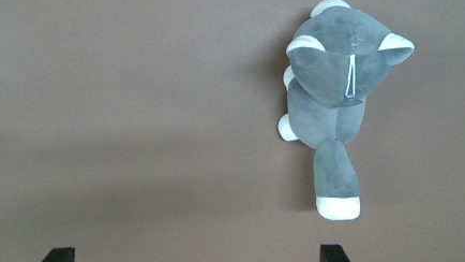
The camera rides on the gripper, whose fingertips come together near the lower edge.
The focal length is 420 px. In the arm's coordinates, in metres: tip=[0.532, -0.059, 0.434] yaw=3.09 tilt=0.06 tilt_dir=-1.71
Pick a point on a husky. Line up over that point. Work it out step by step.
Husky: pixel (341, 93)
Going straight down, the gripper lands at: (213, 126)
Offset right in the picture ≈ 0.147 m
Offset up in the picture ≈ 0.051 m
Picture right, in the arm's axes = (cos(yaw), sin(yaw)) = (cos(3.09), sin(3.09)) = (-0.999, 0.052)
Picture up, in the arm's axes = (-sin(yaw), cos(yaw)) = (-0.052, -0.999)
Move = offset right · picture right + offset up · picture up = 0.147 · (-0.999, 0.052) + 0.051 · (-0.052, -0.999) = (-0.150, -0.043) m
Goal = tip + move = (0.532, -0.059) + (-0.150, -0.043) = (0.382, -0.102) m
Distance to move = √((-0.150)² + (-0.043)²) = 0.156 m
Already lined up (within 0.02 m)? 0.156 ≥ 0.02, so no
